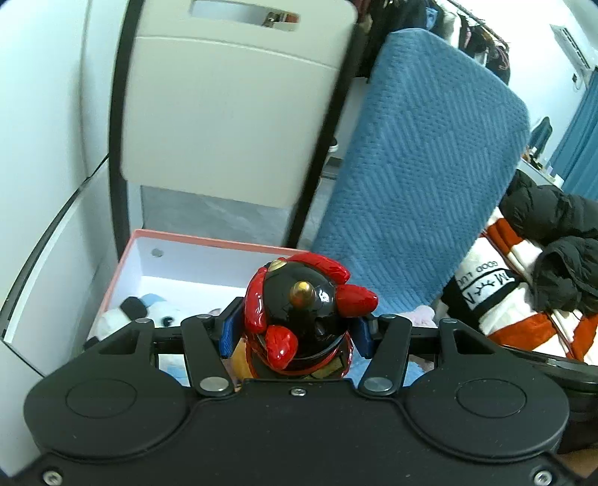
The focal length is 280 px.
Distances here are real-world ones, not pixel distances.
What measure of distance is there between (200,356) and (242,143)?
0.376 metres

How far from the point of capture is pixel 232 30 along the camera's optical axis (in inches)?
11.63

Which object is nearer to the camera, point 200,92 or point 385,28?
point 200,92

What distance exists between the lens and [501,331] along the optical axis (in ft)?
1.495

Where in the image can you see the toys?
(123, 318)

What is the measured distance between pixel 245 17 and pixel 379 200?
1.156 ft

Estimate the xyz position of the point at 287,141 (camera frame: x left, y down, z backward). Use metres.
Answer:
(0.016, -0.143, -0.407)

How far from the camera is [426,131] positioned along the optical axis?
386mm

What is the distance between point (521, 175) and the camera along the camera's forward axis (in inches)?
27.12

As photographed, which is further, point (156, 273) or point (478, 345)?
point (156, 273)

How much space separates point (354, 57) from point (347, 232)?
28.5 cm

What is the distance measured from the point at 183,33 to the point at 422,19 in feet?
4.406

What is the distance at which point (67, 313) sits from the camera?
1.307 feet

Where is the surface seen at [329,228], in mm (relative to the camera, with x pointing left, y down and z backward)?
(-51, -13, -465)

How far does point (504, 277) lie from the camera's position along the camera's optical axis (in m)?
0.533

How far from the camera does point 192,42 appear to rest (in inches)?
11.67

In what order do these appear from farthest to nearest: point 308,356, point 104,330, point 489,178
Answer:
point 489,178, point 104,330, point 308,356

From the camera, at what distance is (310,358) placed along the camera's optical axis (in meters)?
0.122

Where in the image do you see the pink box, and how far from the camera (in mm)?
[209,243], 453 mm
